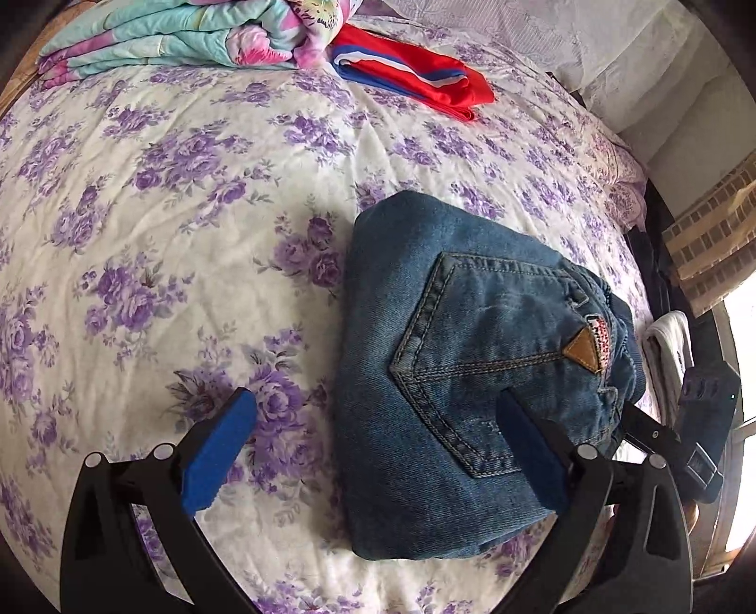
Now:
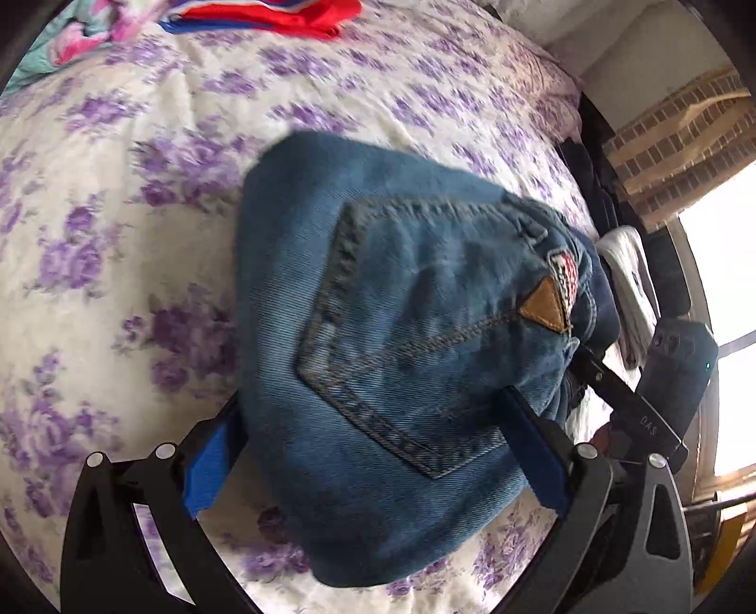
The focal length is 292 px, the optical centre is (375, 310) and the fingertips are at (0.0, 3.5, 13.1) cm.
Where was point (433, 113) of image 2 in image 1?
[545, 206]
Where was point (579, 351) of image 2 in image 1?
[623, 409]
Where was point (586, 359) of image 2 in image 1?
[628, 414]
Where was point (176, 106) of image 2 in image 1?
[378, 159]
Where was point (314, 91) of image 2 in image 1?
[470, 174]
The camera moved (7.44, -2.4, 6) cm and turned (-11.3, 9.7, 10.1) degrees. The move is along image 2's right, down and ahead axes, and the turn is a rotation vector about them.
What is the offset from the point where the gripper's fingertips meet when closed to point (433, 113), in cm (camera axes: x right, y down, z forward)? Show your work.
In image 1: (545, 206)
Lens distortion: too large to triangulate
Depth ≈ 24.5 cm
Right of the camera ≈ 5.9 cm
Down from the camera ≈ -20.2 cm
Offset = (right, down, depth) − fingertips = (5.9, -20.2, 24.5) − (0.0, 3.5, 13.1) = (5.9, -23.7, 11.4) cm
Would closing now pinch that exact spot? no
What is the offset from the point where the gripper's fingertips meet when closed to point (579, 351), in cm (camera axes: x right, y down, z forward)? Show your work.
In image 1: (623, 409)
Lens distortion: too large to triangulate
Depth ≈ 15.8 cm
Right of the camera ≈ 13.5 cm
Down from the camera ≈ 2.7 cm
Offset = (right, down, depth) − fingertips = (13.5, 2.7, 15.8) − (0.0, 3.5, 13.1) = (13.5, -0.8, 2.7) cm
Would closing now pinch that exact spot? no
